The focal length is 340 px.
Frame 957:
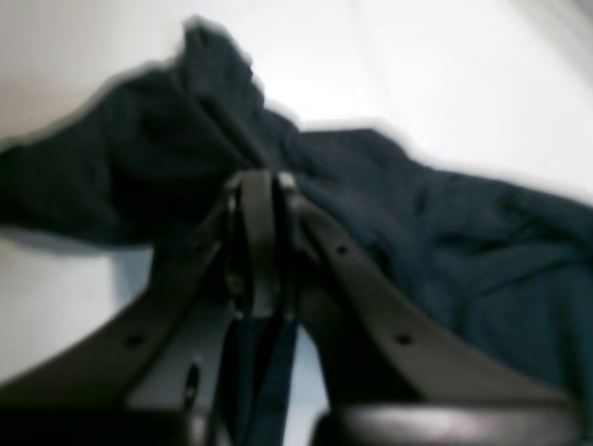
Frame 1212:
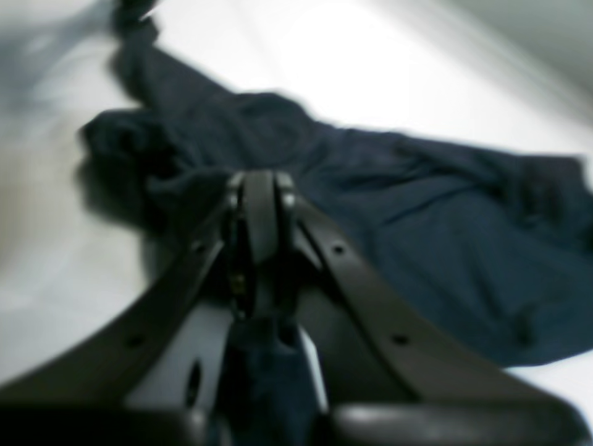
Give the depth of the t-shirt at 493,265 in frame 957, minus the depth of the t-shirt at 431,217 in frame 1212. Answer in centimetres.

-4.9 cm

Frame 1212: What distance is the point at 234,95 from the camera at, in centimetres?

34.0 cm

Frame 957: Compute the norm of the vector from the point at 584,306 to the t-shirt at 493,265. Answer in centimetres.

8.8 cm

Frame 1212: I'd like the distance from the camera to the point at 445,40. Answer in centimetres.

51.0 cm

